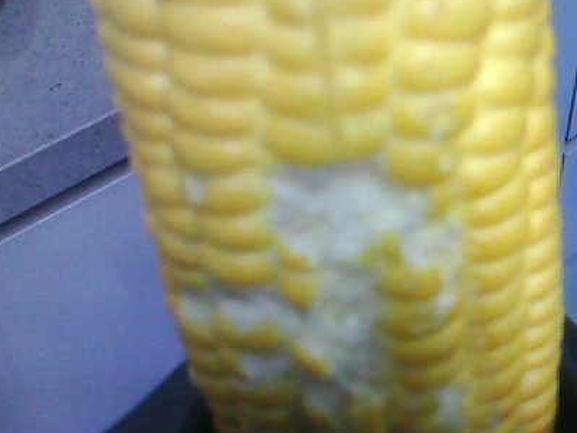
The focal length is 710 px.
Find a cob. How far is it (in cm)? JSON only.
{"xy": [325, 33], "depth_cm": 6.8}
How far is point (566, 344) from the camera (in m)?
0.095
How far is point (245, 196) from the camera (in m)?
0.074
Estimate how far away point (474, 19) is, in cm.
7.2
